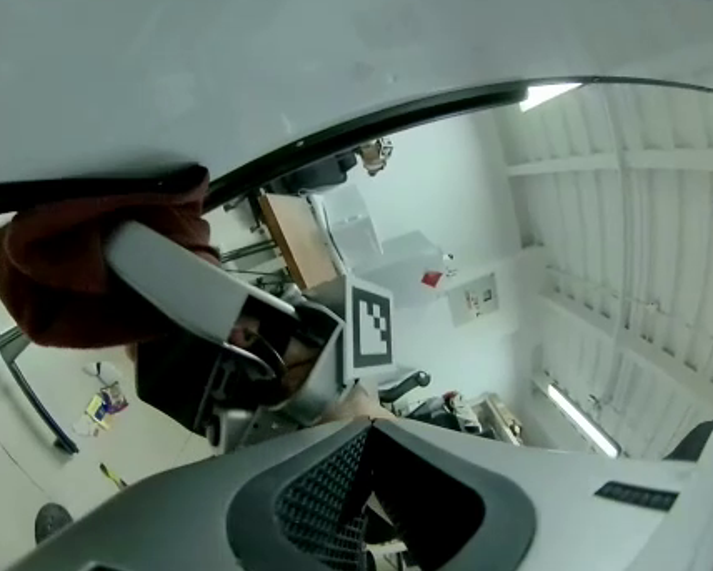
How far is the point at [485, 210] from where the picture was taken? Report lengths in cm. About 245.1 centimeters
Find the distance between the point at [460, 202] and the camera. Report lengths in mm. About 2416 millimeters
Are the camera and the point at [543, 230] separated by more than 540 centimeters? No
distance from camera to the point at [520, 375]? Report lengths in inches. About 124.7 inches
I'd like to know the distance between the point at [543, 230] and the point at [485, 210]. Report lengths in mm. About 742 millimeters
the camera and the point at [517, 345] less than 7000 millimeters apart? Yes
